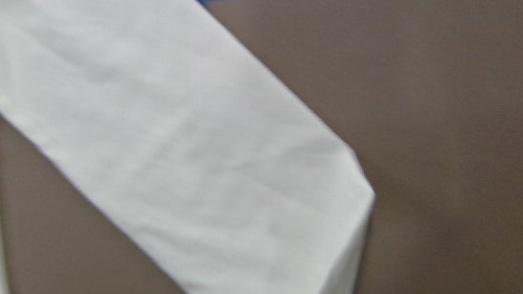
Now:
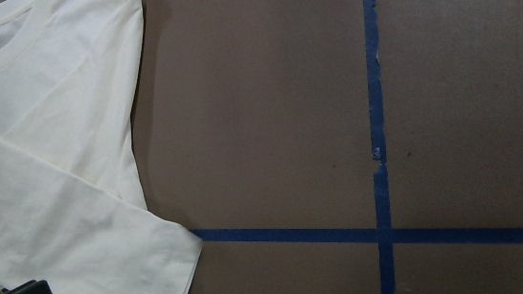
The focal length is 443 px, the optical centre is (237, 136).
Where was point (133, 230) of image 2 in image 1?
out of view
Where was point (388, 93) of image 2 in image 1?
out of view
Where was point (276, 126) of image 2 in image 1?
out of view
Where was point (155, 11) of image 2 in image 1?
out of view
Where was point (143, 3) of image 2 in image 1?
out of view
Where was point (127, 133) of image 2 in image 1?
out of view
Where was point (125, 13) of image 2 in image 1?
out of view
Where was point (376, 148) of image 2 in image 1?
out of view
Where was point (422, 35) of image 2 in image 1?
out of view
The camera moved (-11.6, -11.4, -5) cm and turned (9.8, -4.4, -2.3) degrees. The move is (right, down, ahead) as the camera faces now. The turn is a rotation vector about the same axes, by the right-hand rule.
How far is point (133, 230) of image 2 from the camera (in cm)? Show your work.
Match in image 1: out of view, so can't triangulate
Estimated depth ≈ 39.1 cm
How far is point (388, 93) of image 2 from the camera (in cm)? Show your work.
Match in image 1: out of view, so can't triangulate
Estimated depth ≈ 32.9 cm
